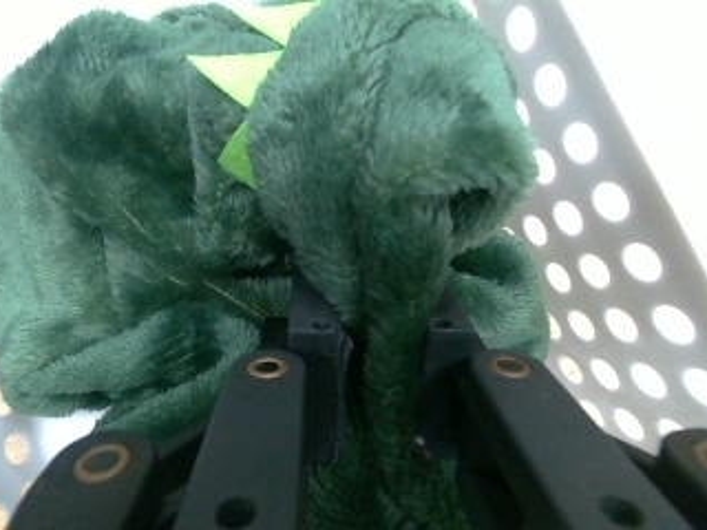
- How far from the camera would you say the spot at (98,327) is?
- About 3.8 inches from the camera.
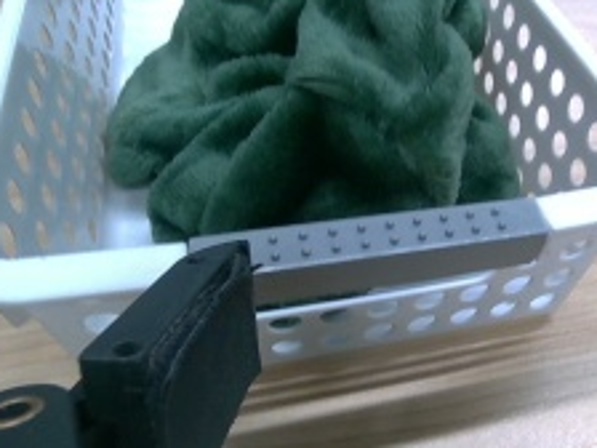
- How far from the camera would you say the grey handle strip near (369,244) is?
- About 4.9 inches from the camera.
